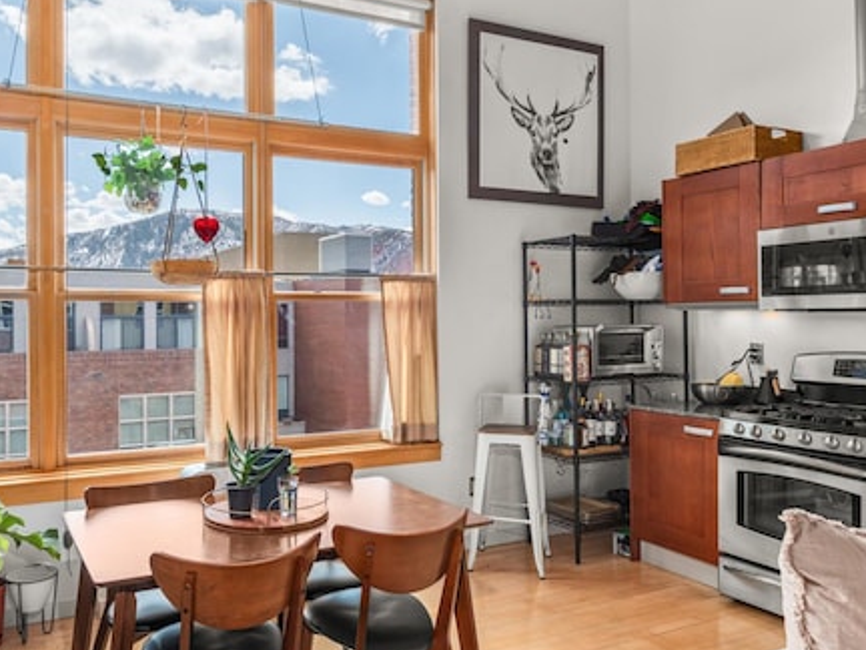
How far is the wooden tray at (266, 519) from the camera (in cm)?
230.3
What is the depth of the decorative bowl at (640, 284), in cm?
435.9
